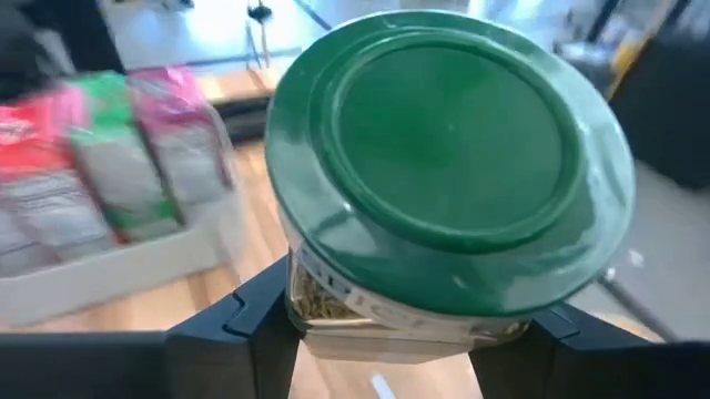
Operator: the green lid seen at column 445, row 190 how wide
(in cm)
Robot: 5.9
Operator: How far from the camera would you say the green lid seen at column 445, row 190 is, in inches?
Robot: 2.2
